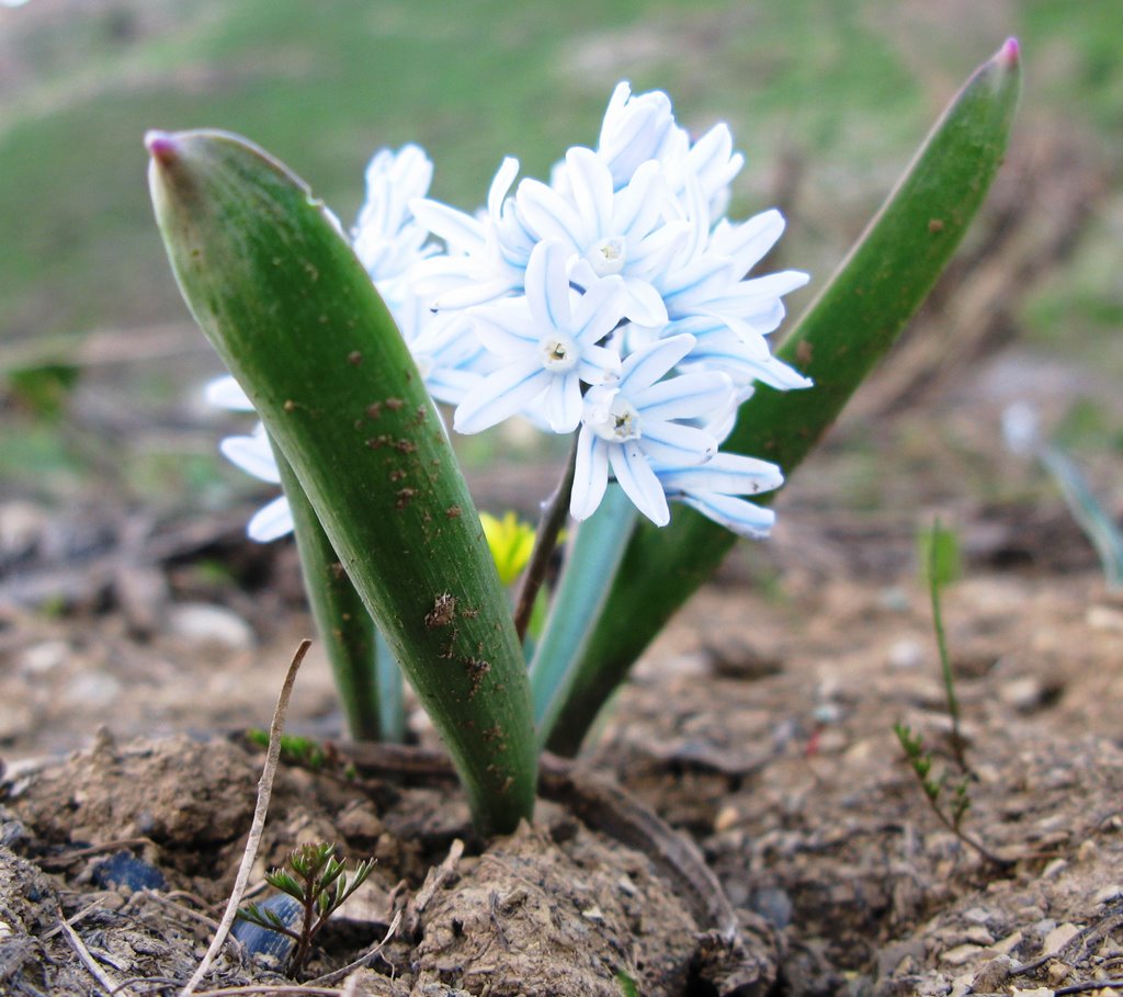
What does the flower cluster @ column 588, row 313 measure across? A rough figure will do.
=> 5 centimetres
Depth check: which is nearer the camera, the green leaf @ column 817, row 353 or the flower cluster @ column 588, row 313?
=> the flower cluster
